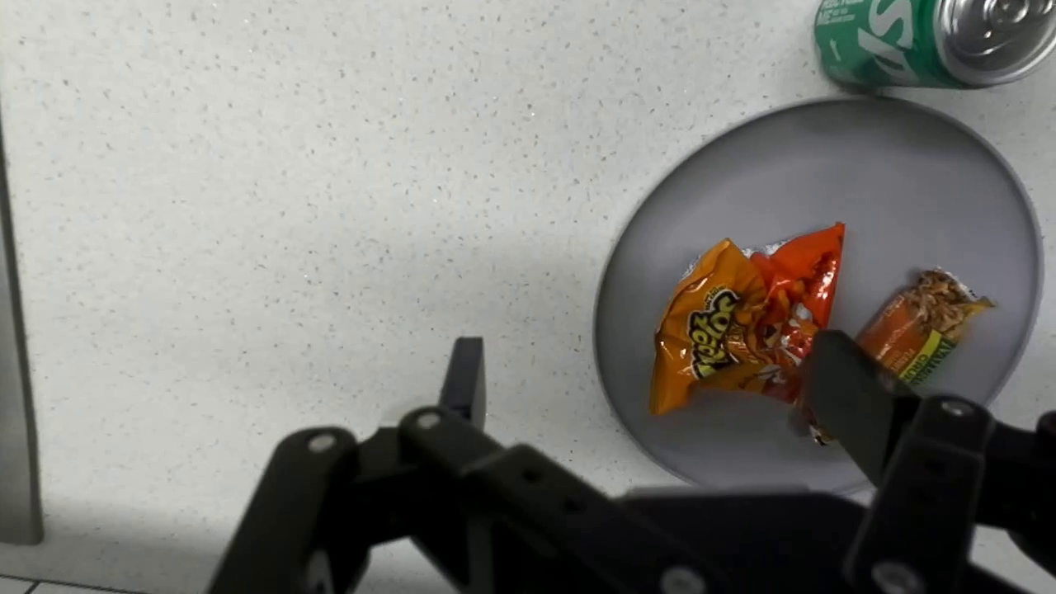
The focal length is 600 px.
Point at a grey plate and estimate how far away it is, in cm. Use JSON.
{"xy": [891, 166], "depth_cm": 34.0}
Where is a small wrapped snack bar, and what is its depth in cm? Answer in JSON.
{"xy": [907, 338], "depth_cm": 36.0}
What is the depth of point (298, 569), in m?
0.081
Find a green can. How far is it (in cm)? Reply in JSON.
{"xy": [883, 41], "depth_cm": 26.3}
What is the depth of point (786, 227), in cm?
35.3
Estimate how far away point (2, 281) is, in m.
0.365
